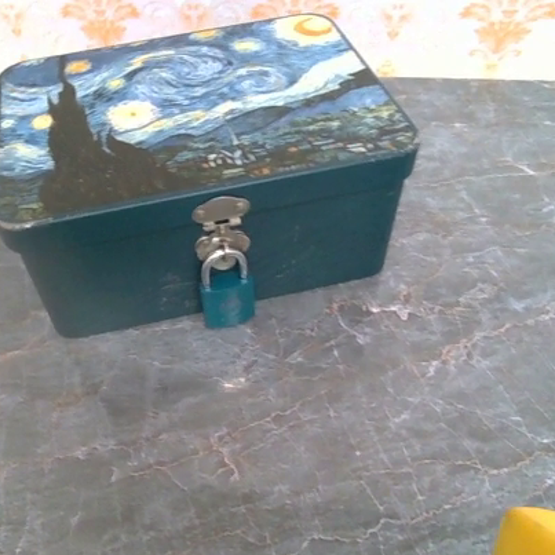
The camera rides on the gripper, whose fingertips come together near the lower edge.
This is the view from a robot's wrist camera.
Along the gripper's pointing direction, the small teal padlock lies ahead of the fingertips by 15.6cm.
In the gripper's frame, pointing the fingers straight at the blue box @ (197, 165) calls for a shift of 1.2cm to the left and 3.8cm up.
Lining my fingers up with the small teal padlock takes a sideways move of 0.1cm to the right.
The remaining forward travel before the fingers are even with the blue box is 15.4cm.
